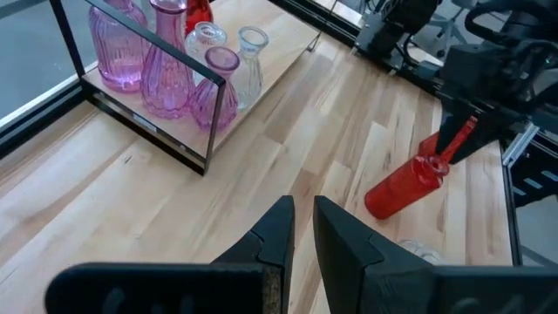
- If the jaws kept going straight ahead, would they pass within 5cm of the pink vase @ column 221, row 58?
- no
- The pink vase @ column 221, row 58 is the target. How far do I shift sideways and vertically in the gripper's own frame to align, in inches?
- left: 3in, up: 2in
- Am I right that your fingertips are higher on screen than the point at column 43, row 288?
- yes
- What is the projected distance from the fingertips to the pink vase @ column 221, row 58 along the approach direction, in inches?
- 9in
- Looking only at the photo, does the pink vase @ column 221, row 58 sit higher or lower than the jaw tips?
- higher
